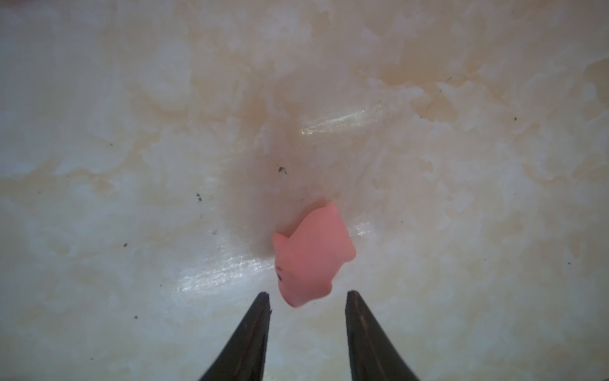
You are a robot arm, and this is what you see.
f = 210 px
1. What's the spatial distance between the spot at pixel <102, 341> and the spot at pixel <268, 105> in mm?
About 155 mm
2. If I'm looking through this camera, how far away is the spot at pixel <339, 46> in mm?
About 105 mm
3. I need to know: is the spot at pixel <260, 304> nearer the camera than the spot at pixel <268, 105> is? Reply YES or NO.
YES
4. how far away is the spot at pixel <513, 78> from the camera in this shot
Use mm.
About 119 mm
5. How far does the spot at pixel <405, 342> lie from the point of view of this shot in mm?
About 145 mm
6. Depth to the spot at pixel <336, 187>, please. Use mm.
About 119 mm
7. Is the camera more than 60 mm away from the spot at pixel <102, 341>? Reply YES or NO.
YES
